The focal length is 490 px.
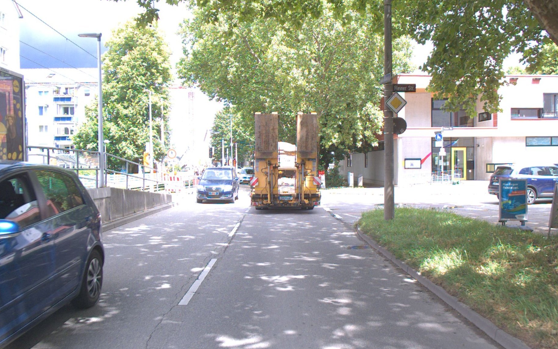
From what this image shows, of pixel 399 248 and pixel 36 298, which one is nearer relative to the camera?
pixel 36 298

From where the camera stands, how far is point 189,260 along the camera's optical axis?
333 inches

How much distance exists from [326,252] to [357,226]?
4.15 metres

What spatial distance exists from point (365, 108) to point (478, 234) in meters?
26.5

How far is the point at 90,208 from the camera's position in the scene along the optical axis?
557cm

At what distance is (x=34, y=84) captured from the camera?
7528 centimetres

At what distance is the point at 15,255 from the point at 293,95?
97.6ft

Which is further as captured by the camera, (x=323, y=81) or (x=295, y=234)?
(x=323, y=81)

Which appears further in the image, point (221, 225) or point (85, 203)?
point (221, 225)

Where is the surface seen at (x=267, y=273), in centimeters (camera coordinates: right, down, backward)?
(-17, 144, -747)

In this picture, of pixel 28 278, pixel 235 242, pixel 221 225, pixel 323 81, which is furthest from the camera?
pixel 323 81

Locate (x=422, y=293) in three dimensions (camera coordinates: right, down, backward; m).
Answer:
(1.83, 1.44, -6.24)

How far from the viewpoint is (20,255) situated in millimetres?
3839

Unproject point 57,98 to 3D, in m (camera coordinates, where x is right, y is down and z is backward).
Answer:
(-32.84, -10.69, -73.27)

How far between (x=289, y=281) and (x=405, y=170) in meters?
33.9

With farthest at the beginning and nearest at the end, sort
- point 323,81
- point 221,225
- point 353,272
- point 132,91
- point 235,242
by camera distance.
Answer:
point 132,91 > point 323,81 > point 221,225 > point 235,242 > point 353,272

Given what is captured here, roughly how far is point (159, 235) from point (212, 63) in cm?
2733

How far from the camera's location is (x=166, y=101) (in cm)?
6108

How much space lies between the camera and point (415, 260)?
743cm

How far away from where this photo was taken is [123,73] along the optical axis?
55.4 metres

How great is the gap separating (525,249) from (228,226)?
8448mm

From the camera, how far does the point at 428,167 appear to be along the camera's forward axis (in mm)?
39456

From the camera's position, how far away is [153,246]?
32.7ft
